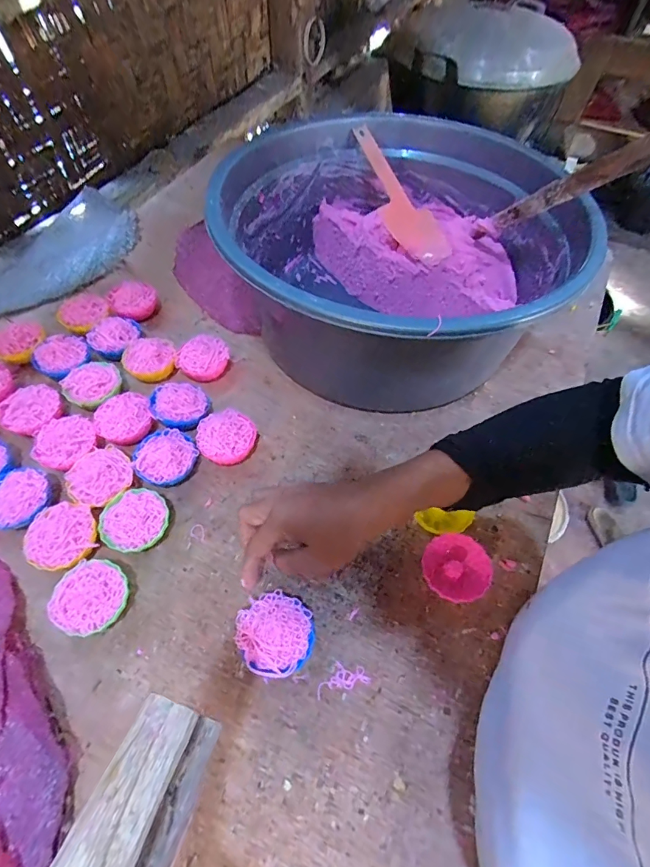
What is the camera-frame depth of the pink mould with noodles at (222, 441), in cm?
46.4
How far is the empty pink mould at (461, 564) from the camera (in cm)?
40.4
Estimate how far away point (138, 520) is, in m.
0.396
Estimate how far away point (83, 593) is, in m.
0.360
